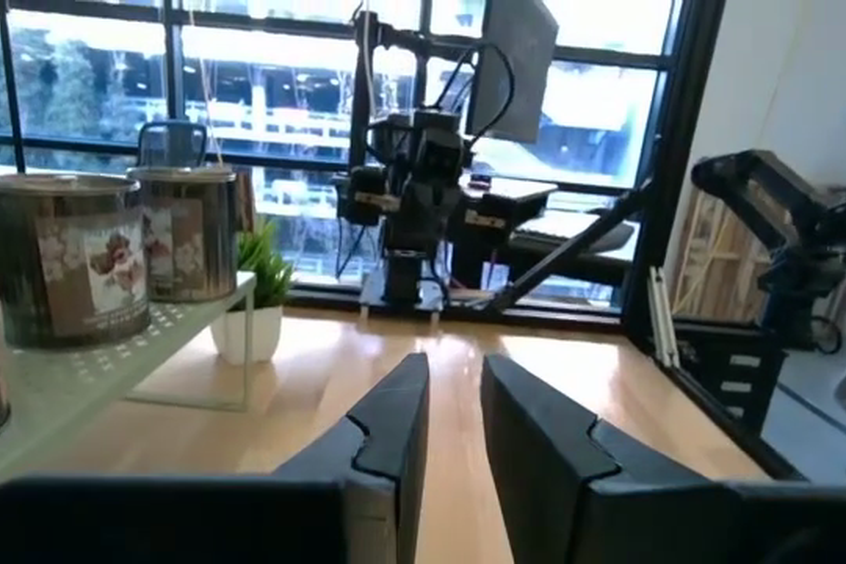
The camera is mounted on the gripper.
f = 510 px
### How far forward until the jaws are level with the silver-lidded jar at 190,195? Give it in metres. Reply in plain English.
0.260 m from the fingertips.

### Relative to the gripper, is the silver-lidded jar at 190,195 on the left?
Yes

